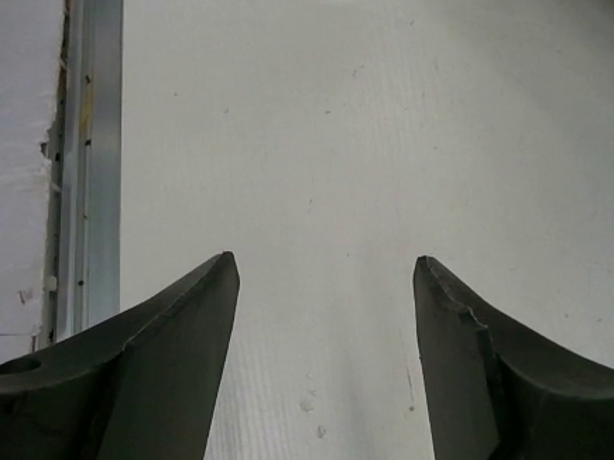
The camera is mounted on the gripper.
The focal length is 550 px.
The distance from the camera to the surface at (583, 342) is 29 centimeters.
Seen from the camera, the surface at (37, 181) lies further off than the surface at (31, 359) by about 27 centimeters.
From the viewpoint of this photo, the surface at (195, 339) is 12 centimeters away.
The surface at (112, 88) has a depth from the camera of 38 centimeters.
